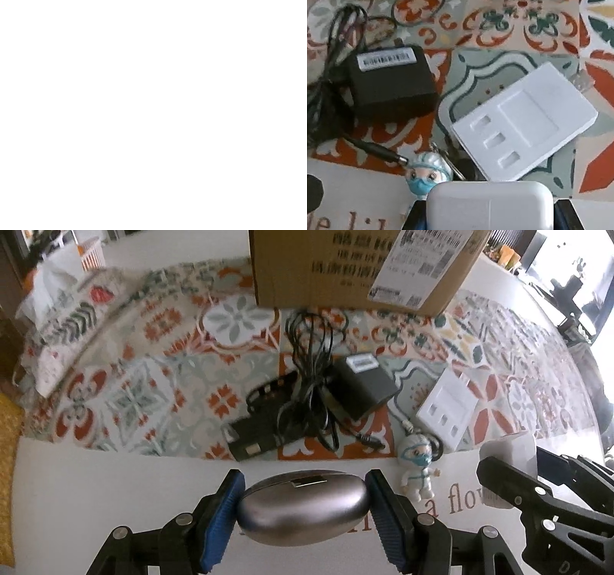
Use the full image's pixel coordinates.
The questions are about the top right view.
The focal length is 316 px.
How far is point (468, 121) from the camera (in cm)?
18.6
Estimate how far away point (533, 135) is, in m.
0.178
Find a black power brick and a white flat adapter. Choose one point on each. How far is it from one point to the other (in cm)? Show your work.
Black power brick: pixel (390, 83), depth ≈ 18.4 cm
White flat adapter: pixel (520, 123), depth ≈ 18.2 cm
Gap across the image ≈ 8.2 cm
Depth gap = 18.4 − 18.2 = 0.2 cm
Total distance = √(gap across the image² + depth gap²) = √(8.2² + 0.2²) = 8.2 cm
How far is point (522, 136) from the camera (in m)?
0.179
